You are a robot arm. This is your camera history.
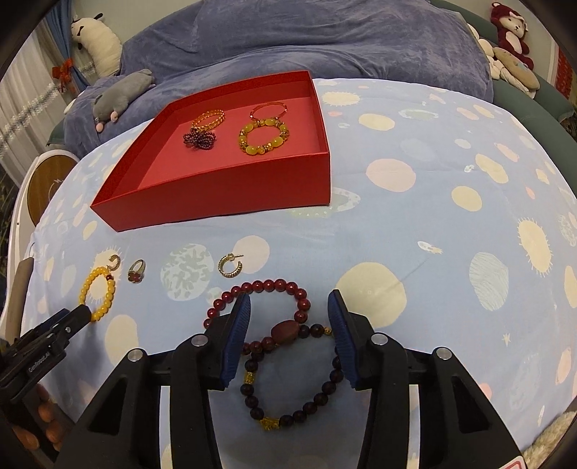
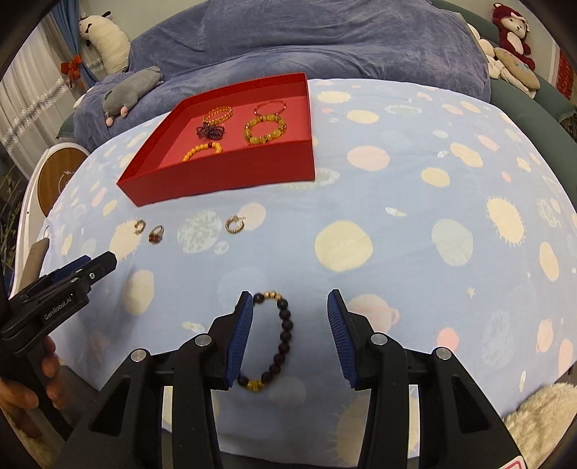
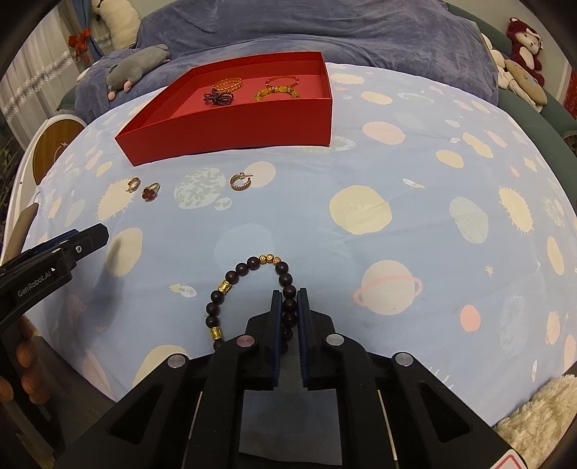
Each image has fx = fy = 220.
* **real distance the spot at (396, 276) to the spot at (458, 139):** 8.9 inches
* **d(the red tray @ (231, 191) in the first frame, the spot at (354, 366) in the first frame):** 5.5 inches
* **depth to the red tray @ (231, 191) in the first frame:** 6.3 inches
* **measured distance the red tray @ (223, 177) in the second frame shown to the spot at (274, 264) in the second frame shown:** 4.2 inches
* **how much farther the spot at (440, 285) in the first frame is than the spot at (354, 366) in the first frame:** 2.3 inches
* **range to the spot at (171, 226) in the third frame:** 6.5 inches
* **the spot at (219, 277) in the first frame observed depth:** 6.1 inches
